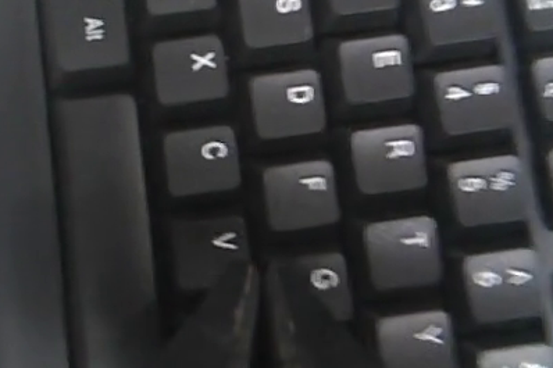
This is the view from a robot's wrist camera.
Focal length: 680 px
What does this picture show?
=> It shows a close-up of a black computer keyboard turned sideways, with dark gripper fingers at the bottom edge.
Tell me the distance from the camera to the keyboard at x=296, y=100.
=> 139 mm or so.
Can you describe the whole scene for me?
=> Black keys with white letters fill most of the view, turned so the letters lie on their sides. A long blank space bar and an Alt key run along the left, while number keys run down the right. Two dark, blurry gripper fingers reach in from the bottom near the V and G keys.
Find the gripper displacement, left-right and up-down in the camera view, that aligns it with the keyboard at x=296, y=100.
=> Shift it 8 mm right and 35 mm up.
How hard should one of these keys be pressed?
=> Lightly, straight down, then release.
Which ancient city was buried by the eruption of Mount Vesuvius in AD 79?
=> Pompeii was buried by that eruption.
